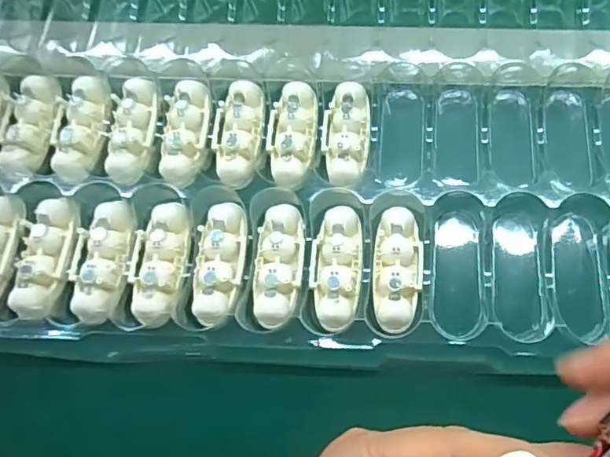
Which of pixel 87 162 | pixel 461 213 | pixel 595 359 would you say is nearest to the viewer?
pixel 595 359

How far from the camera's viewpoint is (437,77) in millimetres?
302

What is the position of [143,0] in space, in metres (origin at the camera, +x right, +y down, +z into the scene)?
(-0.100, -0.148, 0.352)

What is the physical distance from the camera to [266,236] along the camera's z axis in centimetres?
28.4

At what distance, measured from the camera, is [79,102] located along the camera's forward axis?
32.7 centimetres

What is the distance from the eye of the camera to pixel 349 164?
285mm

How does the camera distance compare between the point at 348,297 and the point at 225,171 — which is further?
the point at 225,171

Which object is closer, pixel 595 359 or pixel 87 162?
pixel 595 359

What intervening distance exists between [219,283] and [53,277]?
0.09 metres

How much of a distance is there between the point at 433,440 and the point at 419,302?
0.10 meters

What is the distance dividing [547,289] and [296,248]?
0.429ft

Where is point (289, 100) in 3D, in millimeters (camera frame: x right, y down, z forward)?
(-7, -73, 301)

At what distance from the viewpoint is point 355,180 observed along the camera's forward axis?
286 mm

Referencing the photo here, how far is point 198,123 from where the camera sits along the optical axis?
0.32 meters

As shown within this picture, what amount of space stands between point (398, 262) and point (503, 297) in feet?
0.19

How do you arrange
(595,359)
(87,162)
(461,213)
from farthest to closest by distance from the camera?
1. (87,162)
2. (461,213)
3. (595,359)

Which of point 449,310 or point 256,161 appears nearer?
point 449,310

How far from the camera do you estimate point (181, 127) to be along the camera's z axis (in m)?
0.31

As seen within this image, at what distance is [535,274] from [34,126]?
0.29 metres

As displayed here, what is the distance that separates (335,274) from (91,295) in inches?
4.80

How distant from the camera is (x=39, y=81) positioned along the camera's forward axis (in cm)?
33.6

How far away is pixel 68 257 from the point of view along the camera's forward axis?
0.31 meters

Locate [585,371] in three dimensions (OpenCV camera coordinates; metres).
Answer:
(0.093, 0.047, 0.163)
